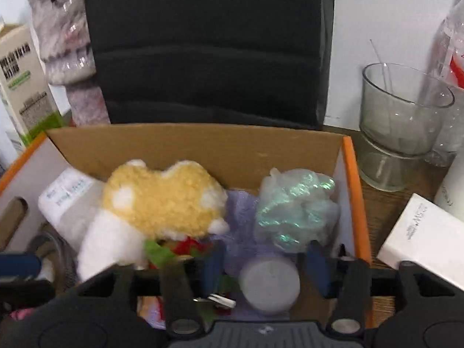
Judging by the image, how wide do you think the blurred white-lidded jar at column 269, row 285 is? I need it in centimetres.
Around 4.2cm across.
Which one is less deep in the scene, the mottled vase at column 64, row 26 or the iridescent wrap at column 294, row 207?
The iridescent wrap is nearer the lens.
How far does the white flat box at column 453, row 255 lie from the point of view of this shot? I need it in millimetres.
It's roughly 171mm from the lens.
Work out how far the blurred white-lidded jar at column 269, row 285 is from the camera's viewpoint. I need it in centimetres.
I'd estimate 18.0cm.
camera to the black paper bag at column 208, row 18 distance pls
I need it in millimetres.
189mm.
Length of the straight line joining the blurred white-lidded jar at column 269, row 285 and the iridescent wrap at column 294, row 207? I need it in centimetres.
Somewhere around 5.8cm.
